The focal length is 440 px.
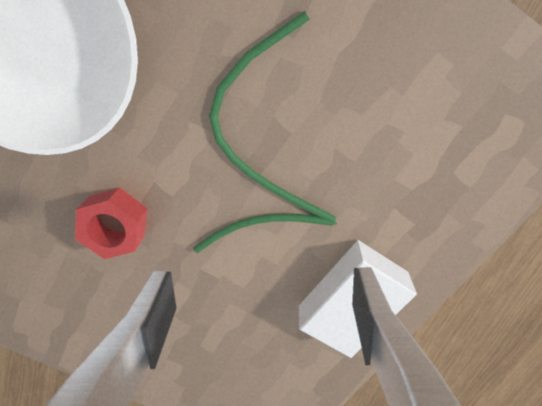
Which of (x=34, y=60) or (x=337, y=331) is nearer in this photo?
(x=34, y=60)

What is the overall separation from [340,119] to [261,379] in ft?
0.739

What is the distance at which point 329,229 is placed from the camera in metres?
0.300

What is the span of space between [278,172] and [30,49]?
0.158 meters

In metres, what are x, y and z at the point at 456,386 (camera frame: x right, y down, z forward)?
(0.154, 0.153, 0.359)

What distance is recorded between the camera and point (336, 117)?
266 mm

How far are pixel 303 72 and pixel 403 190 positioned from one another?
10.0 cm

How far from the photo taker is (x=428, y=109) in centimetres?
26.0

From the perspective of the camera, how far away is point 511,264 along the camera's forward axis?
30.5 cm

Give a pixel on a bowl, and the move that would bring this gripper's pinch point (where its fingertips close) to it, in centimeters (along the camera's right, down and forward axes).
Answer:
[33, 69], offset (-13.4, -10.8, 9.8)

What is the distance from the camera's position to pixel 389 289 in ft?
0.937

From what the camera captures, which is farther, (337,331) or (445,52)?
(337,331)

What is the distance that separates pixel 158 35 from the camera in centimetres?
25.0

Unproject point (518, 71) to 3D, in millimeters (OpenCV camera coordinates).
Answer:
(143, -76, 248)

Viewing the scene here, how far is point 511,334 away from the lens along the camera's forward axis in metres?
0.333

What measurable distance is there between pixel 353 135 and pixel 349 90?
2.8 centimetres

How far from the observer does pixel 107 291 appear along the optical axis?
33.2 cm

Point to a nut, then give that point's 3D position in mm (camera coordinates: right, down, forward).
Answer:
[102,234], at (-112, 21, 299)

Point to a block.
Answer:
(335, 298)
